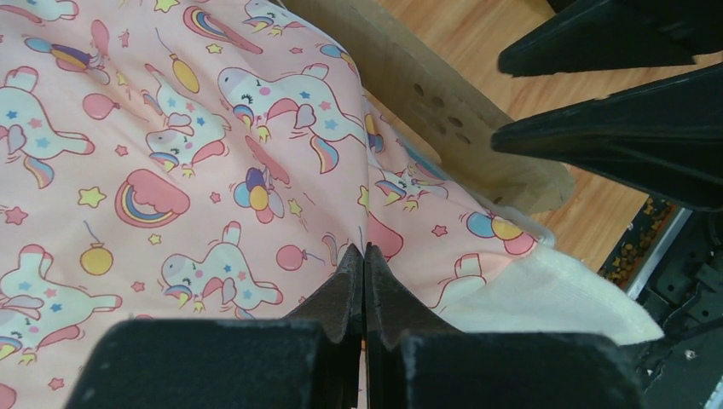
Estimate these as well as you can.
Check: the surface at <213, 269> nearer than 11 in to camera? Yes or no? yes
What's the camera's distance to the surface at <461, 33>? The depth is 15.0 in.
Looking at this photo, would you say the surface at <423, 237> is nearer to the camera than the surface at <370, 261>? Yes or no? no
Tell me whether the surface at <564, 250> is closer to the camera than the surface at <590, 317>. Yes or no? no
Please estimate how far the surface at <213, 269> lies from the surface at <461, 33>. Around 13.1 in.
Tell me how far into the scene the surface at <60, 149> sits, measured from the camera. Around 7.7 in.
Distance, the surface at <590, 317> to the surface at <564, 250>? Just about 9.7 in.
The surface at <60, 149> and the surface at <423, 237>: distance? ~7.8 in
